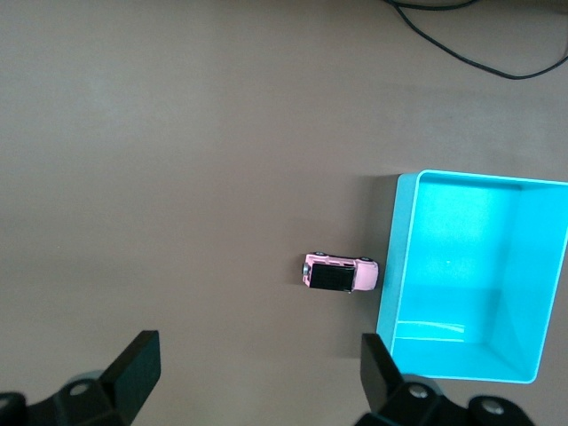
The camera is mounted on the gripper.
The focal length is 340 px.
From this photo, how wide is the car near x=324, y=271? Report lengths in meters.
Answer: 0.056
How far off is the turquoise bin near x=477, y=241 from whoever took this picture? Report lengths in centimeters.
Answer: 60.1
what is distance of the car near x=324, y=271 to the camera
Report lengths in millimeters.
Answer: 553
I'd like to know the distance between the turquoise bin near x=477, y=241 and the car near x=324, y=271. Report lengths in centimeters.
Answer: 28.4
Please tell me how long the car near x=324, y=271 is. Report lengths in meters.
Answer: 0.128
